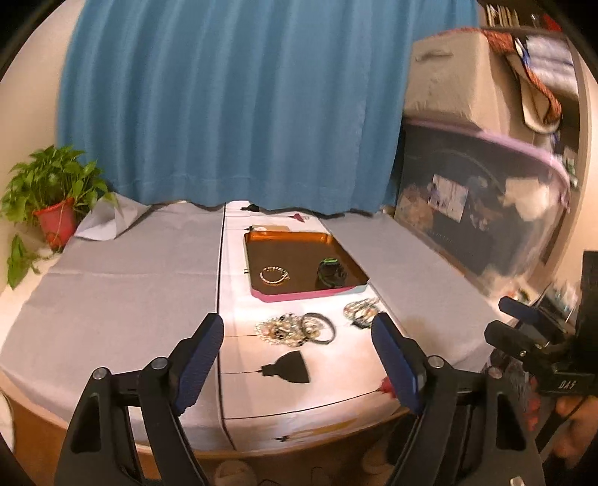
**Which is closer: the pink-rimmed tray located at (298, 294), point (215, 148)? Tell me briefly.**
The pink-rimmed tray located at (298, 294) is the nearer one.

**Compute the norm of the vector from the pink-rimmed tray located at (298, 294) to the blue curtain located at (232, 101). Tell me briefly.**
Somewhere around 60.1 centimeters.

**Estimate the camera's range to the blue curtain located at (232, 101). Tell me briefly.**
57.7 centimeters or so.

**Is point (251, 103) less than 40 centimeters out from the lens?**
no

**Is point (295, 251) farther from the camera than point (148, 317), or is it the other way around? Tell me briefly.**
Point (295, 251), by depth.

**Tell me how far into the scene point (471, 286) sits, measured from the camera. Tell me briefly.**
Maybe 53.2 centimeters.

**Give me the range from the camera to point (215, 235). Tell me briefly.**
I'd say 60.1 centimeters.

